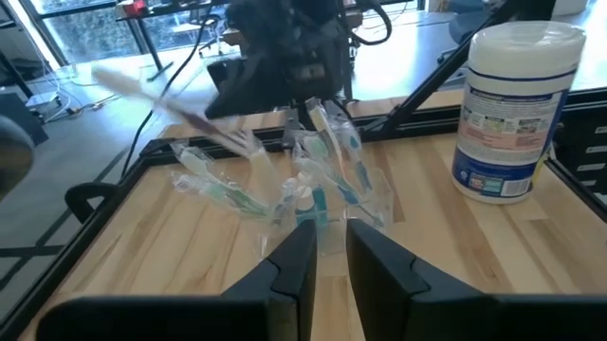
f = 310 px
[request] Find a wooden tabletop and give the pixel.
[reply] (494, 265)
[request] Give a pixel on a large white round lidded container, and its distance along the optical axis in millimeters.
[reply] (512, 104), 334 millimeters
